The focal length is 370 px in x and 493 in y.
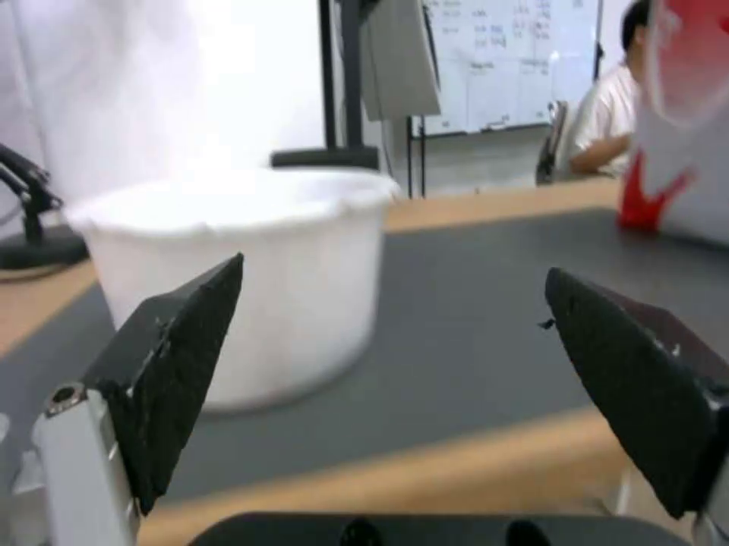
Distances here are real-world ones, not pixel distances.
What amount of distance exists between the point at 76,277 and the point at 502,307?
540 millimetres

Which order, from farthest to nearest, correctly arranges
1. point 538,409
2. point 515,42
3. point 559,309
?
point 515,42
point 538,409
point 559,309

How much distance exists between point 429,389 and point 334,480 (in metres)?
0.09

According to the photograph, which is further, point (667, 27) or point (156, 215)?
point (667, 27)

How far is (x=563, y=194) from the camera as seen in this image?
0.80 metres

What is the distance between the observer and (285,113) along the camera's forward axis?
0.77 m

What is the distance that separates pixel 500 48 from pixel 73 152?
292.8cm

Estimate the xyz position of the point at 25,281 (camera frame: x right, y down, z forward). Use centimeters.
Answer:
(-45.3, 0.7, 48.5)

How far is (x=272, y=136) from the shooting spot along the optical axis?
2.536 ft

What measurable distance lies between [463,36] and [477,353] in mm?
2932

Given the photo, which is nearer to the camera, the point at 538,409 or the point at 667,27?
the point at 538,409

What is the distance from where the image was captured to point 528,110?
300.7cm

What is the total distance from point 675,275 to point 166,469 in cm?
48.7

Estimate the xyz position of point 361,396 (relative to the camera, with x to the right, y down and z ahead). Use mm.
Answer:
(-3, 63, 256)

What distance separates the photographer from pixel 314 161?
680 mm

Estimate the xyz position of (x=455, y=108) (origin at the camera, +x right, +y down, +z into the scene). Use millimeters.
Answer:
(703, -970, 2872)

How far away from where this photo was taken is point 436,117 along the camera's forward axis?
9.336 feet

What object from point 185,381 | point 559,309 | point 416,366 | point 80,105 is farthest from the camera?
point 80,105

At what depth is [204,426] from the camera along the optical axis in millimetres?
234

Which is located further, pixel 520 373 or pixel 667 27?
pixel 667 27

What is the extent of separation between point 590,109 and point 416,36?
0.95m

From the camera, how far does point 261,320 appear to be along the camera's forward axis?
0.732 feet

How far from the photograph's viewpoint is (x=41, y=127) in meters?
0.68
